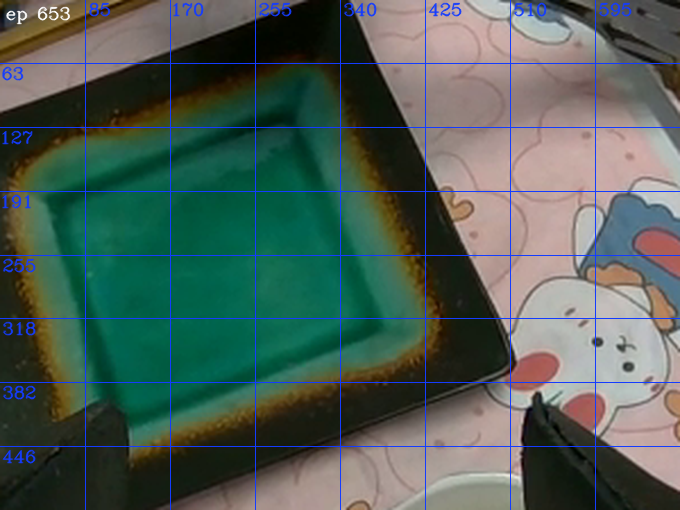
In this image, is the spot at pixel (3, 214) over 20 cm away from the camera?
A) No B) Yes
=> B
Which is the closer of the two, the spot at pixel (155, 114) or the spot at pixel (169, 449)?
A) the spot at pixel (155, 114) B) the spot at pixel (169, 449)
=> B
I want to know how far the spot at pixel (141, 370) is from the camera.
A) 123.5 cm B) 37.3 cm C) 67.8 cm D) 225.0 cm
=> B
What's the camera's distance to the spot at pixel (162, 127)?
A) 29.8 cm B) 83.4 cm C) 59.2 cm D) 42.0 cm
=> D
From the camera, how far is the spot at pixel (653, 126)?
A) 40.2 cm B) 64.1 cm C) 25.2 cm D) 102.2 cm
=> A
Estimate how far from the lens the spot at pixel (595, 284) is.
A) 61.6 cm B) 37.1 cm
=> B
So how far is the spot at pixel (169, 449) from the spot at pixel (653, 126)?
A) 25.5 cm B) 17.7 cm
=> A
